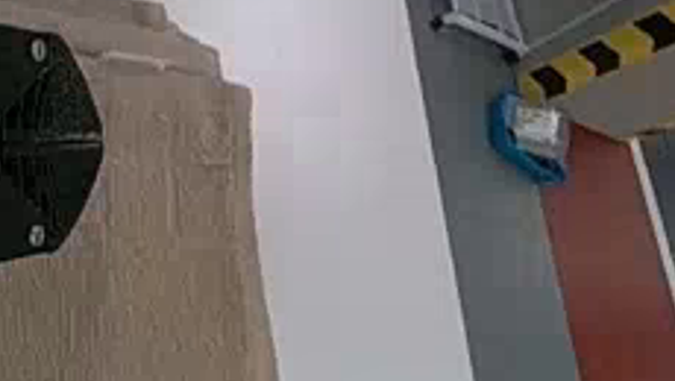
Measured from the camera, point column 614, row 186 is 2.56 m away.
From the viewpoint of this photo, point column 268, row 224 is 0.33 m away.
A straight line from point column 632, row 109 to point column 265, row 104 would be 2.39 m long.
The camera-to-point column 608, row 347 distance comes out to 2.13 m.
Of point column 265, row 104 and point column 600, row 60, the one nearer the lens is point column 265, row 104.
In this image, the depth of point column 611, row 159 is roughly 2.63 m.
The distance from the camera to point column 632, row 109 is 2.43 m.
